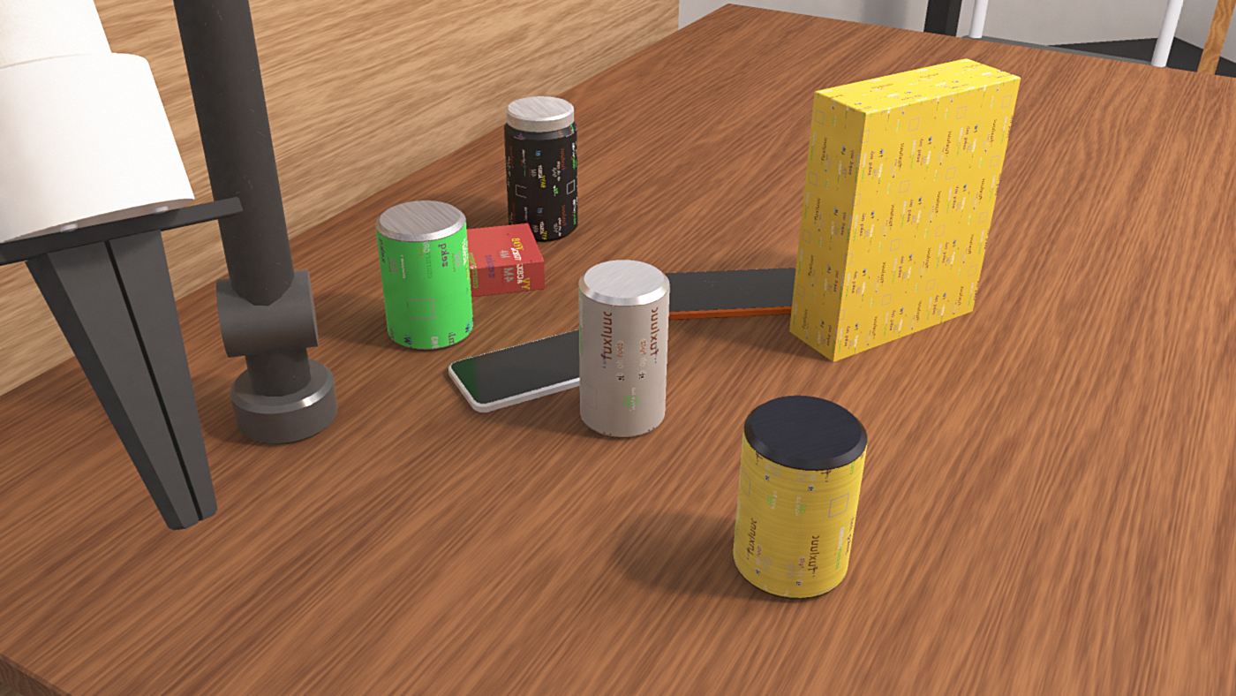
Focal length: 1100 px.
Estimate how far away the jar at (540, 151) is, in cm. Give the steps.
Actual span ~ 14.2 cm
Opposite edges: (540, 96), (542, 241)
Span in the image = sqrt((542 - 540)**2 + (241 - 96)**2) = 145 px
Distance = focal length * actual span / span in the image = 1100 * 14.2 / 145 = 107.7 cm
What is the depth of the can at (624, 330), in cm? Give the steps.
Actual span ~ 13.3 cm
Opposite edges: (624, 260), (624, 437)
Span in the image = 437 - 260 = 177 px
Distance = focal length * actual span / span in the image = 1100 * 13.3 / 177 = 82.7 cm
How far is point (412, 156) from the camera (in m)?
1.418
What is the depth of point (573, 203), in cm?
110.8
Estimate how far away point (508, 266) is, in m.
1.008
